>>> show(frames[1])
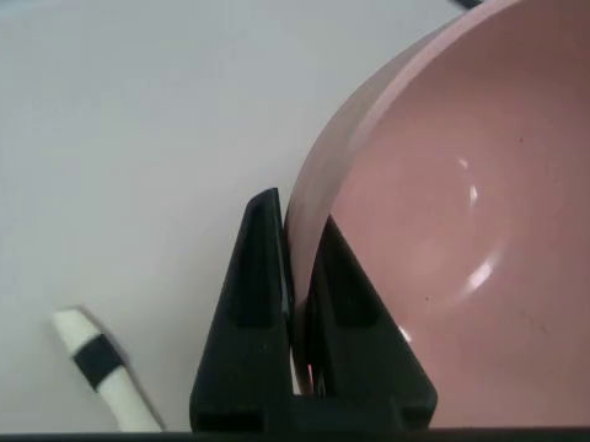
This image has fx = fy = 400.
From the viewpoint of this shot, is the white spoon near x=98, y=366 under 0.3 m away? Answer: Yes.
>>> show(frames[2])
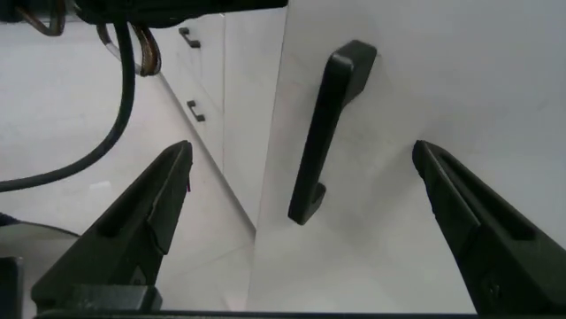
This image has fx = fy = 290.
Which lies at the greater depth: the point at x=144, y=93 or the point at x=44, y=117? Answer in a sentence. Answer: The point at x=144, y=93 is the farther one.
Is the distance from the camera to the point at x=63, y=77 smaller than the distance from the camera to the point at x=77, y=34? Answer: Yes.
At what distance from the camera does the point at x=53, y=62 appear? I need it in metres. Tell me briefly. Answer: Approximately 1.347 m.
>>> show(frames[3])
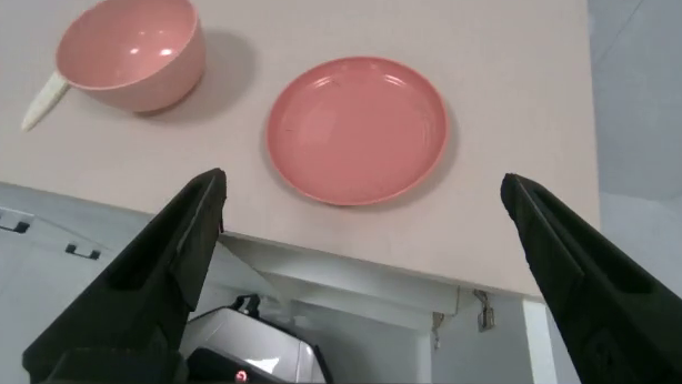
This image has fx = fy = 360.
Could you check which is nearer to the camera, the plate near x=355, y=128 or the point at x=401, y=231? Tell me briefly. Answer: The point at x=401, y=231, I think.
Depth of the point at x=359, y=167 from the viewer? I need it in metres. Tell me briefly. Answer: About 0.345 m.
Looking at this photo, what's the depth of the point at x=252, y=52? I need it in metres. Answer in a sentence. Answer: That's 0.435 m.
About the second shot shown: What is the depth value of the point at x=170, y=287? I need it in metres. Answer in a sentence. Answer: Its depth is about 0.685 m.
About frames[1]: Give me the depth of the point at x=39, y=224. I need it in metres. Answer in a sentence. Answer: It's about 0.268 m away.
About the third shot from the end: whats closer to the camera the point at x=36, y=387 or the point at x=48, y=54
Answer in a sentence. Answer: Pretty sure it's the point at x=36, y=387.
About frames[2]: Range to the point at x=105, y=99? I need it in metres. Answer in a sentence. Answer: It's 1.179 m away.
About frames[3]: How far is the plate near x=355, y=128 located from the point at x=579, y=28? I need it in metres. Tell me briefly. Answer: About 0.292 m apart.
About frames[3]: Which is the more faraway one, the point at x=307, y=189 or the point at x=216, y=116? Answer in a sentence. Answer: It's the point at x=216, y=116.
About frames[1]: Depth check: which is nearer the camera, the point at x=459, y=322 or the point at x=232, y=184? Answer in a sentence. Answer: That would be the point at x=459, y=322.
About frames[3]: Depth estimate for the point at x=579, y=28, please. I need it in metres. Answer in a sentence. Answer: That's 0.416 m.
